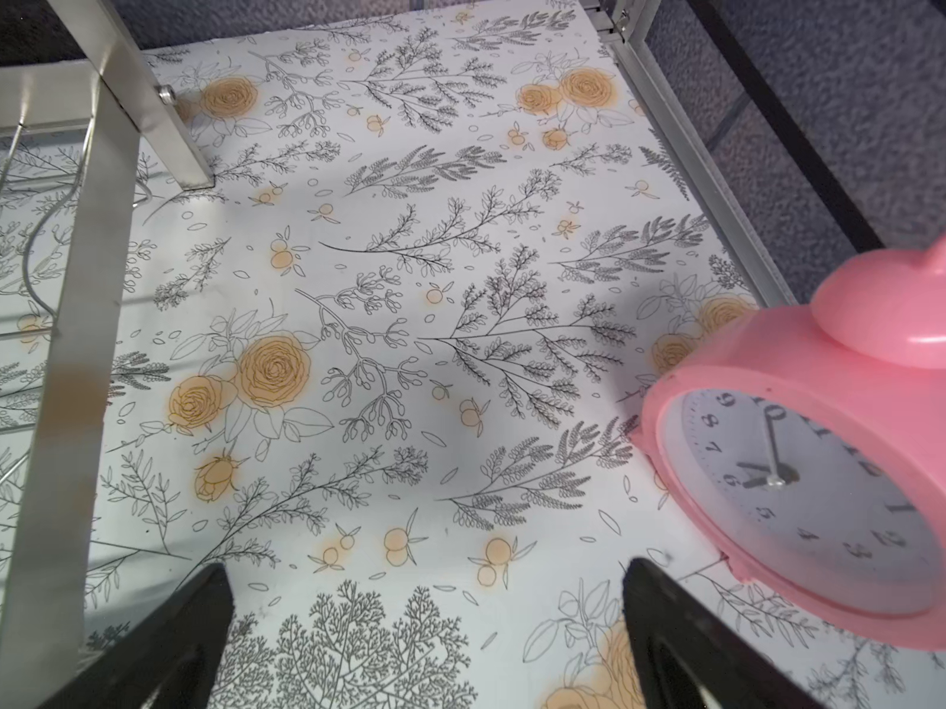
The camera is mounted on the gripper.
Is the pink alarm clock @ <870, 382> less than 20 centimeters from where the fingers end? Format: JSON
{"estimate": true}

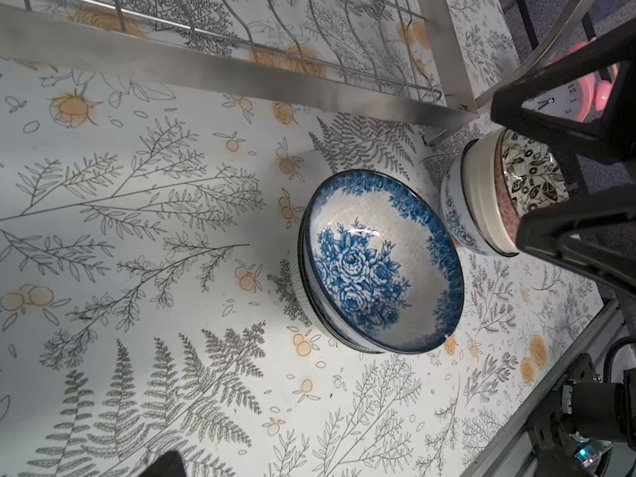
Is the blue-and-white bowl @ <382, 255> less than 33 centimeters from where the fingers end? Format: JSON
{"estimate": true}

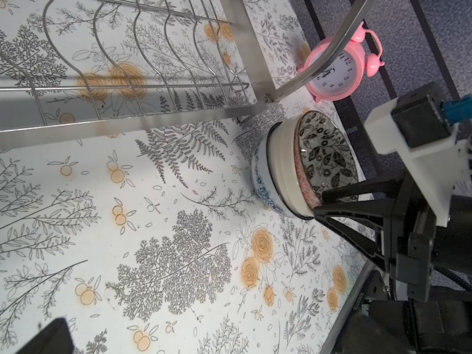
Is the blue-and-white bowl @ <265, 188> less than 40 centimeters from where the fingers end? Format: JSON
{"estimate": true}

